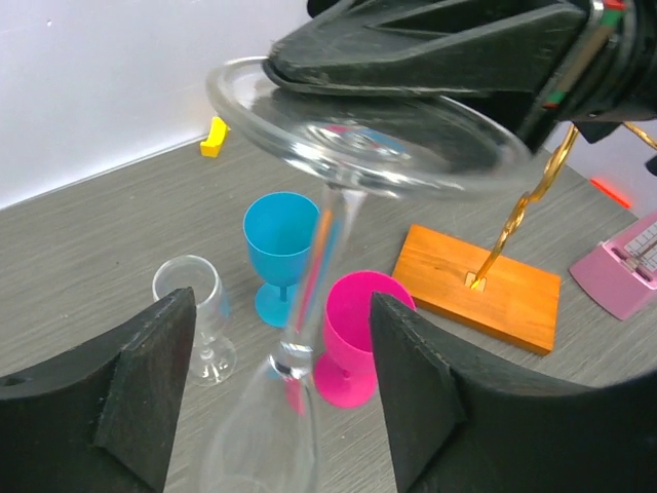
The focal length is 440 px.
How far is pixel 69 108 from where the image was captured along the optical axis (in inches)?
23.70

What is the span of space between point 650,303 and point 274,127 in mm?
726

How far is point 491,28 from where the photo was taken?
4.58 inches

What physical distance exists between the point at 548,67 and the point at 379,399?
1.489 feet

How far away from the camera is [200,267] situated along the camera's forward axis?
401mm

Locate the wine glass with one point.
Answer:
[366,138]

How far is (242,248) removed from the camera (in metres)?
0.628

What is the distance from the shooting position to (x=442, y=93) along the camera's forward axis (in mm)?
121

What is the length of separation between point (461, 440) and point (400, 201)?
655 millimetres

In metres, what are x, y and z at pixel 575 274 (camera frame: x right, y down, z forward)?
(0.346, 0.040, 0.656)

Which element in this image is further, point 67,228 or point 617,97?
point 67,228

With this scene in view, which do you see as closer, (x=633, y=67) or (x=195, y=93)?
(x=633, y=67)

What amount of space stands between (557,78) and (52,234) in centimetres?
66.6

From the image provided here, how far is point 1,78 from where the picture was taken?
524 mm

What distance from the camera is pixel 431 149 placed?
104 millimetres

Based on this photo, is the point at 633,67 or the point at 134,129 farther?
the point at 134,129

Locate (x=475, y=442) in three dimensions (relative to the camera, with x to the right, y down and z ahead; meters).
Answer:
(0.022, 0.030, 0.069)

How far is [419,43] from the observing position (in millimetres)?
122
